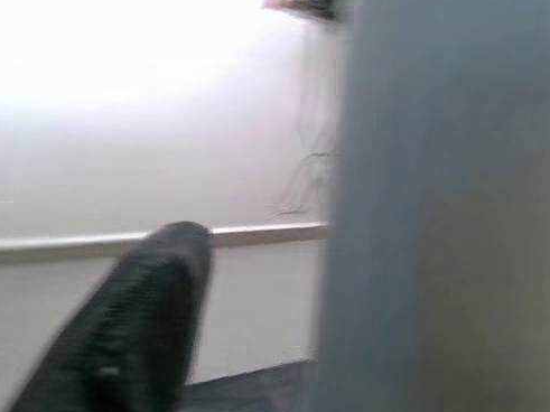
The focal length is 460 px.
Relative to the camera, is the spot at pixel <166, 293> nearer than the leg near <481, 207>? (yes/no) No
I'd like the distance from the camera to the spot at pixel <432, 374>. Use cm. 4.3 centimeters
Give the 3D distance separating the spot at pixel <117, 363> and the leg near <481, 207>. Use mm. 51 millimeters
